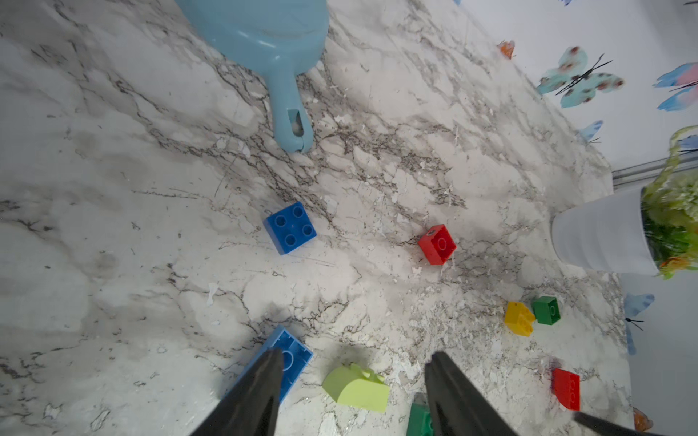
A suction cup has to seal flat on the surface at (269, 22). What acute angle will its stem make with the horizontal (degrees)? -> around 86°
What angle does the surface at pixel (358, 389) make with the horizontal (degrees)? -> around 2°
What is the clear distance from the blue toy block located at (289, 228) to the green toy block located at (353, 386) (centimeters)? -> around 10.1 cm
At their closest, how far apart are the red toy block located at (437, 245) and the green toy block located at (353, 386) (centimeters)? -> around 12.4 cm
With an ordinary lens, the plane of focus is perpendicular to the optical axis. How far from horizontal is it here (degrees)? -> around 29°
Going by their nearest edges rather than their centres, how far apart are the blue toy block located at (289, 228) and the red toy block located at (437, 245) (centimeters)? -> around 12.9 cm
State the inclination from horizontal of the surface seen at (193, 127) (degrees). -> around 0°
